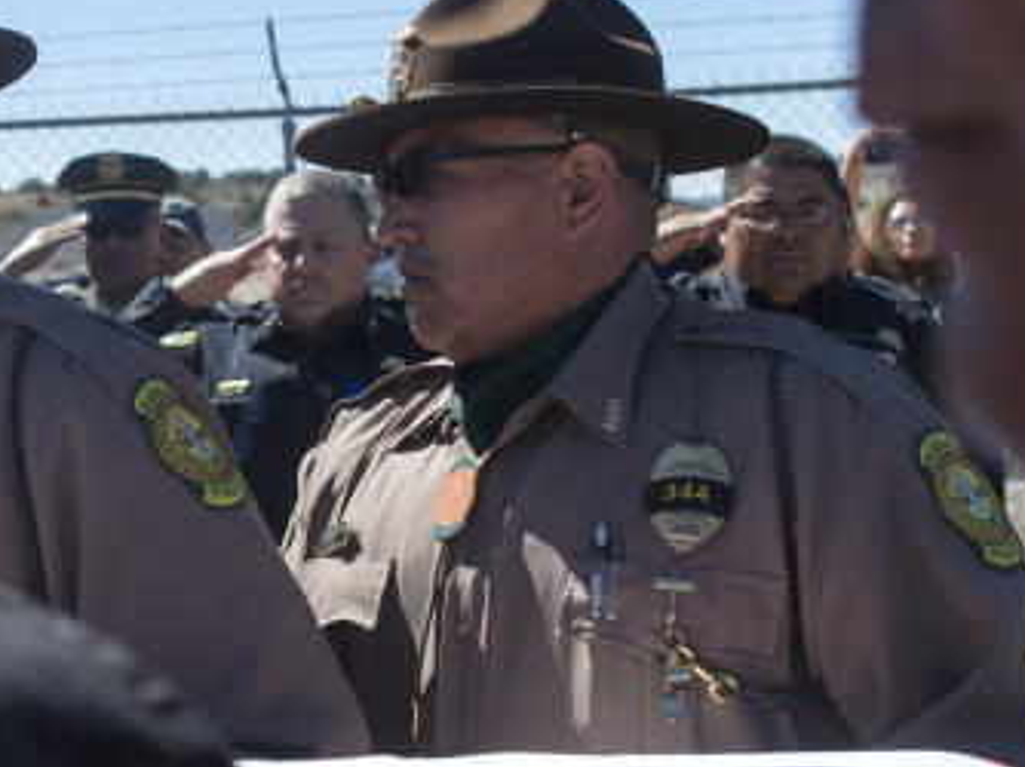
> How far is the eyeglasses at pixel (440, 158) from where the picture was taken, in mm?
1891
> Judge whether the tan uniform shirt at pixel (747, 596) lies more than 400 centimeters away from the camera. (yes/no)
no
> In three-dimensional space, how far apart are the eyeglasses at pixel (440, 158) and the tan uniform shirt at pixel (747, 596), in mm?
404
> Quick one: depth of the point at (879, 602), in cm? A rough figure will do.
165
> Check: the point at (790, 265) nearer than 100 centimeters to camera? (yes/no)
no
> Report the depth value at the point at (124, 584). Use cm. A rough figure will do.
177
